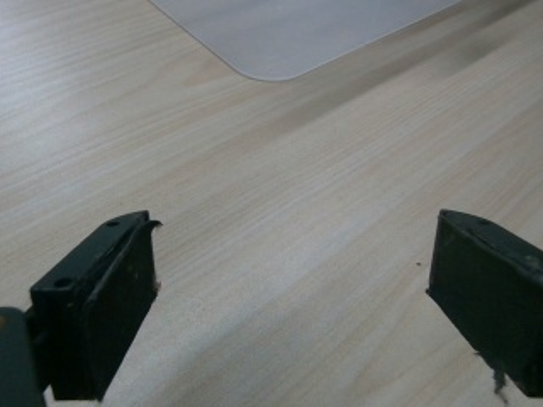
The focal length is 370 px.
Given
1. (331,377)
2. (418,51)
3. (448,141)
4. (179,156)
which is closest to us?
(331,377)

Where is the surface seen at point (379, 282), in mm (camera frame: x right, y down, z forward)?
(45, 33, 153)

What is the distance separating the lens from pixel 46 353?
0.064 m

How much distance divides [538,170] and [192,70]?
8.00 inches

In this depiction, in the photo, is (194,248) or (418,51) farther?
(418,51)

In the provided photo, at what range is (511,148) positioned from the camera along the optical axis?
0.681 feet

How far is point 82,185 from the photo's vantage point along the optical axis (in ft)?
0.549

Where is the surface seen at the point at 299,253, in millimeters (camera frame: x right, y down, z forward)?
(12, 21, 158)

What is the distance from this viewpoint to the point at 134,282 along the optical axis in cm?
8.5

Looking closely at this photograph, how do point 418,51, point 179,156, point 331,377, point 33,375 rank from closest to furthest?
point 33,375 → point 331,377 → point 179,156 → point 418,51

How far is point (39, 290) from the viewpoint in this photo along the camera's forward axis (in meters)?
0.062

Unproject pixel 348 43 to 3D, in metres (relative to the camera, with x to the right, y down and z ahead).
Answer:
(0.053, -0.111, 0.254)

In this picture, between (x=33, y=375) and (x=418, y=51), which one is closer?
(x=33, y=375)

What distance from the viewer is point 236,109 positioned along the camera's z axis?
0.206 metres

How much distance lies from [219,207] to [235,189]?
13mm

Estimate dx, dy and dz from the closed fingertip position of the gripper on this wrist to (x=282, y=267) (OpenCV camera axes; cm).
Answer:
(-0.3, 1.9, 4.0)

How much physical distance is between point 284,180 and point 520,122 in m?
0.153

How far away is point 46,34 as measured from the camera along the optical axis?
231 millimetres

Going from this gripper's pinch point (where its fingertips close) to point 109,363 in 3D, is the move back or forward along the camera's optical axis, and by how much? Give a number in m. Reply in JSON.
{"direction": "back", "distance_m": 0.041}

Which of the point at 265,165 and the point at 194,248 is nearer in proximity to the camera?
the point at 194,248

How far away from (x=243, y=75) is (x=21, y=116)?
12.3 centimetres

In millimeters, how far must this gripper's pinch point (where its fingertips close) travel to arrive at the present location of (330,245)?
52

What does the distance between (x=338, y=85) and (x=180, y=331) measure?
168mm

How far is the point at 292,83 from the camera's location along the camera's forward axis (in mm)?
224

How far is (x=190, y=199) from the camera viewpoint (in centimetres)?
16.8

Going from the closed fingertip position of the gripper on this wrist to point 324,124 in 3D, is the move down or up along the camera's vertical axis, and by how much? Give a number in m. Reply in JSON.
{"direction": "up", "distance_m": 0.051}

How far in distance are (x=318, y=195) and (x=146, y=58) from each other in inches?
5.53
